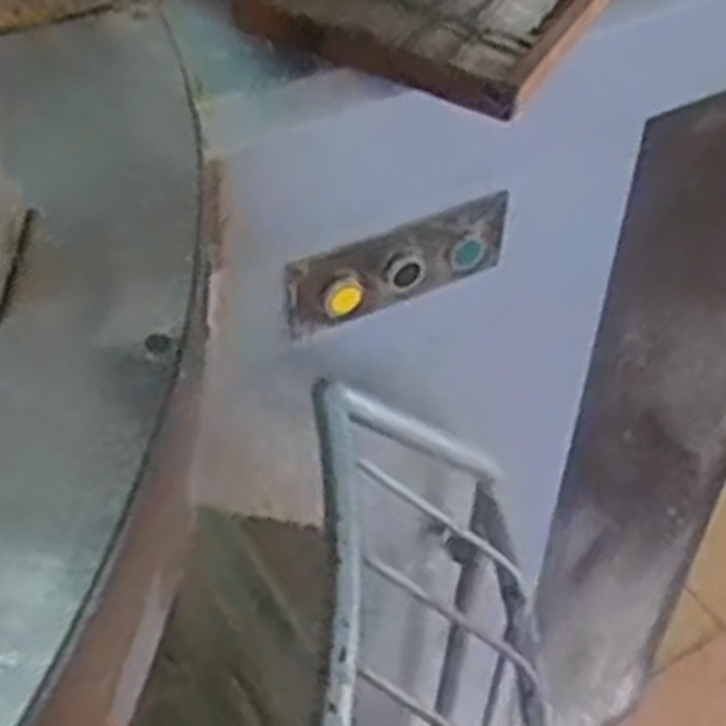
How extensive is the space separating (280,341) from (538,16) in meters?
0.248

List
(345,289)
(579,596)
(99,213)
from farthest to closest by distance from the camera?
(579,596)
(345,289)
(99,213)

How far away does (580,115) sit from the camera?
0.899 meters

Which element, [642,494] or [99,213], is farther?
[642,494]

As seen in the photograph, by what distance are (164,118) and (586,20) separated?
255 millimetres

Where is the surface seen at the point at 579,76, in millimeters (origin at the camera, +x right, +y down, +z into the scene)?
(160, -212, 872)

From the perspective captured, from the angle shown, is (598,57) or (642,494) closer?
(598,57)

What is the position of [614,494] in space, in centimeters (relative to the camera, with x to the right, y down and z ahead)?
(25.2, 13.1, 121.5)

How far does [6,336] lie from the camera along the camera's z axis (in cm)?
48.7

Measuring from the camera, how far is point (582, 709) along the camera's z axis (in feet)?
5.187

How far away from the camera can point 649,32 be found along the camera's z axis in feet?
2.760

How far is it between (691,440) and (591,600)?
28.3 centimetres

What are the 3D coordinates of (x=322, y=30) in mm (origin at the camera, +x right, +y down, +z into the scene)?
(-22, -180, 635)

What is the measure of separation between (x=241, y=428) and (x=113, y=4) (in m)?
0.296

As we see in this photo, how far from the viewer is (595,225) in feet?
3.144

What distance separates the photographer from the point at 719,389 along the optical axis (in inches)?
45.87

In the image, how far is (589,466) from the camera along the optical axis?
116.4 centimetres

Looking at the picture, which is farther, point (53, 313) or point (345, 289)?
point (345, 289)

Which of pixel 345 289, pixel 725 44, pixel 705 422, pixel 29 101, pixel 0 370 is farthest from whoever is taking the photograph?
pixel 705 422

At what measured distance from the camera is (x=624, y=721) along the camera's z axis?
1672 millimetres

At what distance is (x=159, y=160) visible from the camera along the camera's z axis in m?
0.563

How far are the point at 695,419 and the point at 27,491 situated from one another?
2.847 ft

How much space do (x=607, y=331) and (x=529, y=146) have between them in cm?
20.0
